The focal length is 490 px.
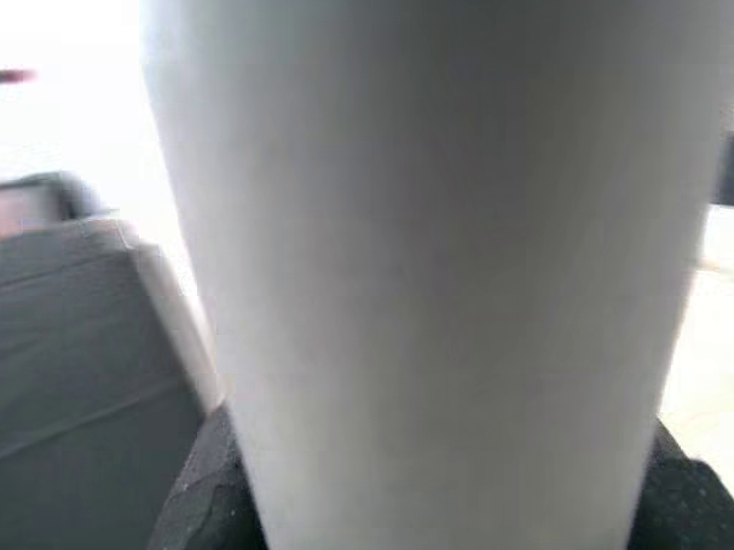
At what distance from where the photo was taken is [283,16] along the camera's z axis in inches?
1.51

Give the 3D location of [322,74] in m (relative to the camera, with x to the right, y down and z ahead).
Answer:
(-0.004, -0.016, 0.040)

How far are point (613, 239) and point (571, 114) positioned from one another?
13mm

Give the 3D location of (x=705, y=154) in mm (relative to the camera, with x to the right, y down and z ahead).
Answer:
(31, -11, 44)

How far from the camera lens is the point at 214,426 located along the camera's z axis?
69 mm

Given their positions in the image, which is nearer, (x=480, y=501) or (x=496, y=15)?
(x=496, y=15)

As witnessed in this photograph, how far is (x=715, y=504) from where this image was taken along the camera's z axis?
0.06 m

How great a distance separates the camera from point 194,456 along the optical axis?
66 millimetres

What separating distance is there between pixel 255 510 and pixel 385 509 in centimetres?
1.7

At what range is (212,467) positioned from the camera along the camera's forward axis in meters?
0.06

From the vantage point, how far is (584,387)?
0.168ft

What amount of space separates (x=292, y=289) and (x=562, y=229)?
0.03 meters

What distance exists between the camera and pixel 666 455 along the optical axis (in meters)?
0.06

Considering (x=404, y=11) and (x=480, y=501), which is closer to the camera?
(x=404, y=11)

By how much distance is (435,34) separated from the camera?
3.7 cm

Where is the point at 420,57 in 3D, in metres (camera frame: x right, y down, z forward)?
(0.004, -0.017, 0.038)

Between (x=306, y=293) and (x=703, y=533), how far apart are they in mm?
54

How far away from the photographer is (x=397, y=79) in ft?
0.13

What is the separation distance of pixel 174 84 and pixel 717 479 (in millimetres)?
77
